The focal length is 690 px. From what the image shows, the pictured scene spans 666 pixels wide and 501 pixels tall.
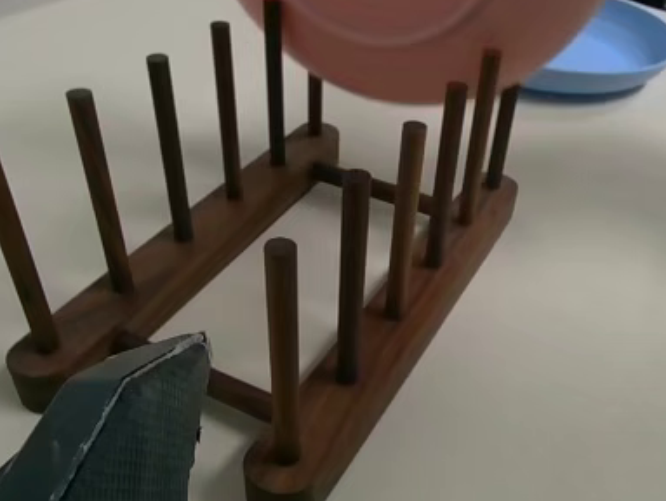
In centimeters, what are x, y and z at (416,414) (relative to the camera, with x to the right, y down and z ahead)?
(3.0, 5.9, 24.1)

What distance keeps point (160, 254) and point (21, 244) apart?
7.4cm

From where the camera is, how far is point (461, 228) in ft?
1.015

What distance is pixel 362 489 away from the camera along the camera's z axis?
0.705ft

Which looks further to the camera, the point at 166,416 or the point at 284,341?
the point at 284,341

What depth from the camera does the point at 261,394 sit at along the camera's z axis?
0.767ft

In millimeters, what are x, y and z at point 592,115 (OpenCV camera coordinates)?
(170, -89, 447)

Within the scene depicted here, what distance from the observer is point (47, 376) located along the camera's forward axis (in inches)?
9.38

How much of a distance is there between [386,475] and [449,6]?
188mm

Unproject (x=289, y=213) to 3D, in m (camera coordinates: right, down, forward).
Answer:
(-0.021, -0.018, 0.344)

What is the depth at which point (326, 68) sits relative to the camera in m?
0.333

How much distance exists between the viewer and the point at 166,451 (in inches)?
3.32

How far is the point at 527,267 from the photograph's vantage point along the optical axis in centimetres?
31.3

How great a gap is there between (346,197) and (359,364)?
0.069m

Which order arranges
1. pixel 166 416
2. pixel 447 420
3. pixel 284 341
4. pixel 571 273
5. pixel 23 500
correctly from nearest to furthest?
pixel 23 500 < pixel 166 416 < pixel 284 341 < pixel 447 420 < pixel 571 273

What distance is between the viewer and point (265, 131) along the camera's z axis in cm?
41.6

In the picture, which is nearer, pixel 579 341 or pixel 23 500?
pixel 23 500

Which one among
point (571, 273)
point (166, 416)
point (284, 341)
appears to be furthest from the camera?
point (571, 273)

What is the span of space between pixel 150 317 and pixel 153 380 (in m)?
0.195

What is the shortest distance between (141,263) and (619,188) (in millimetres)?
254

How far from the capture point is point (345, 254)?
20.9 centimetres

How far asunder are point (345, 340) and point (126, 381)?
0.501ft
